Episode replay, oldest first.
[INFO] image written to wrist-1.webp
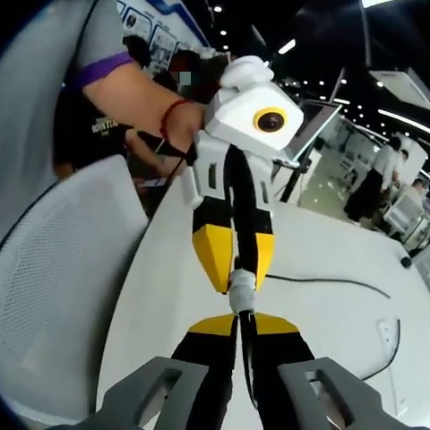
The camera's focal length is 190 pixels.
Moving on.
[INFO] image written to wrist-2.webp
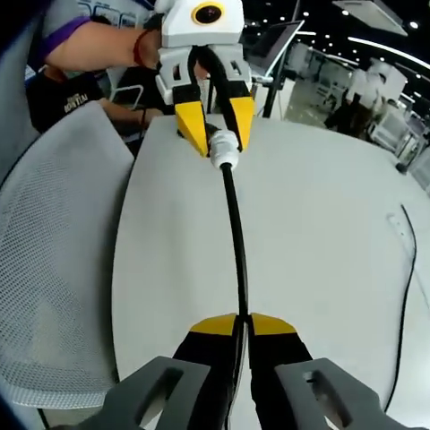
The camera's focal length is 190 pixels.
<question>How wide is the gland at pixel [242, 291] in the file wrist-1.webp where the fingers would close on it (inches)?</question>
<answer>0.7 in.</answer>
